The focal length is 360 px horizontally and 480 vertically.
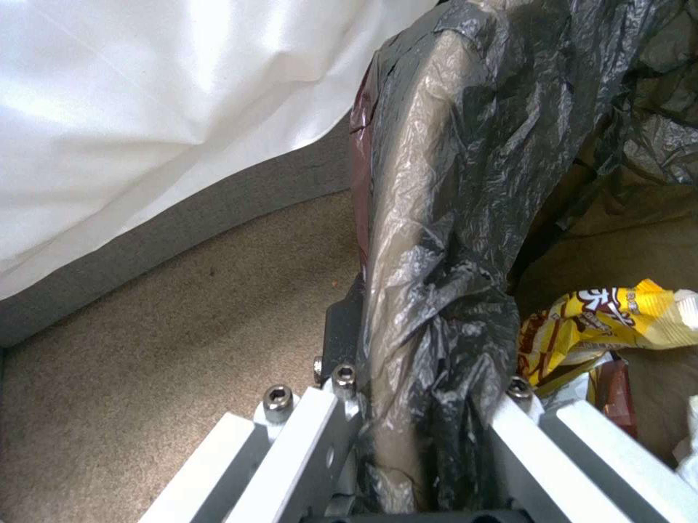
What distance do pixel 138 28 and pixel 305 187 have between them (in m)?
0.341

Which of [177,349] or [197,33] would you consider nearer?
[197,33]

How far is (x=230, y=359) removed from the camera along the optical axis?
0.461 meters

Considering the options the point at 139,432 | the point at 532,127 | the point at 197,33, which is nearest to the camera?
the point at 532,127

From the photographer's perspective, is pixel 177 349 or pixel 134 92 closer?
pixel 134 92

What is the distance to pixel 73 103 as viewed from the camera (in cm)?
20.2

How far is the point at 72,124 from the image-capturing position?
20.8 cm

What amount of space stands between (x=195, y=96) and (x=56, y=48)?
70mm

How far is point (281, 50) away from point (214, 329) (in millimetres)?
344

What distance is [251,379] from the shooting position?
0.449 metres

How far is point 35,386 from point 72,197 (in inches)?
14.25

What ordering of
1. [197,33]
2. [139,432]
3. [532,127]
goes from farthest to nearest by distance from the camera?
[139,432]
[197,33]
[532,127]

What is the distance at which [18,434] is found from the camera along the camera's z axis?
1.472 ft

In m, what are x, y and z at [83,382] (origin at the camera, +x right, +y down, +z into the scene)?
(-0.351, 0.118, 0.466)

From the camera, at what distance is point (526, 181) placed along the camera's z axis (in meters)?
0.119

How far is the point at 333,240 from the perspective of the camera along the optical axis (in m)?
0.520

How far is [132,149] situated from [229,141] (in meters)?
0.065

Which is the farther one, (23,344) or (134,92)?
(23,344)

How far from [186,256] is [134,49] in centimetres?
36.0

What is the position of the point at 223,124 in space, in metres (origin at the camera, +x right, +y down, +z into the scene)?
(-0.088, -0.074, 0.250)

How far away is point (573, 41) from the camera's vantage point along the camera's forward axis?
11.8cm

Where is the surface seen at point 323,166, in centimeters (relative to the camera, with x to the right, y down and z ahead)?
(-3.7, -10.6, 51.4)

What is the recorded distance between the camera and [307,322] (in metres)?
0.475
